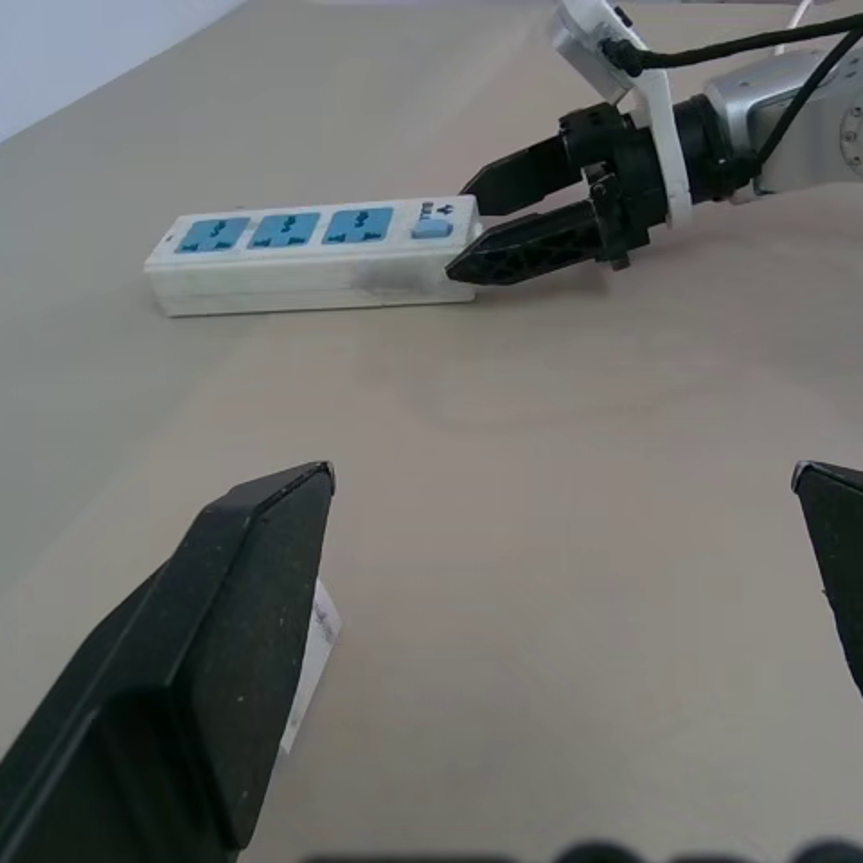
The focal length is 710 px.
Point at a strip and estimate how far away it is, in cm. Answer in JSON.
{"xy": [306, 256], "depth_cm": 35.3}
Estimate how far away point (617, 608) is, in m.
0.23
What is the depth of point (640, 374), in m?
0.31
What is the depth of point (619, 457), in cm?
28.2
